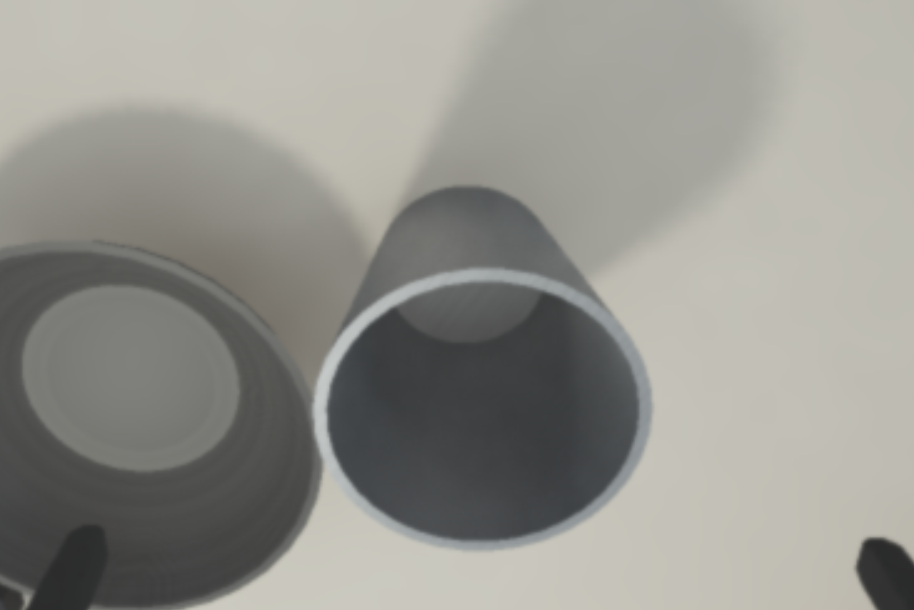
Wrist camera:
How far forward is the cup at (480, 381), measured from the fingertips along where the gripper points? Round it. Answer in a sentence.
Projected onto the approach axis, the distance from the fingertips to the cup at (480, 381) comes to 15 cm.
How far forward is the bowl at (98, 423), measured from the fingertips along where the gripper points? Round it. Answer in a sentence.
Projected onto the approach axis, the distance from the fingertips to the bowl at (98, 423) comes to 17 cm.
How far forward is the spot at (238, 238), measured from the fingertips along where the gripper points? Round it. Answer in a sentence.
Projected onto the approach axis, the distance from the fingertips to the spot at (238, 238) comes to 18 cm.
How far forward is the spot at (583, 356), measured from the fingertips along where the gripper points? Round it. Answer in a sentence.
Projected onto the approach axis, the distance from the fingertips to the spot at (583, 356) comes to 13 cm.
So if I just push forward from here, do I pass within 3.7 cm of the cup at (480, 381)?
no
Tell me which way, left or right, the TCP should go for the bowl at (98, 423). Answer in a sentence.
Relative to my fingers, the bowl at (98, 423) is on my left.
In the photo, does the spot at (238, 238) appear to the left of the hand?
yes
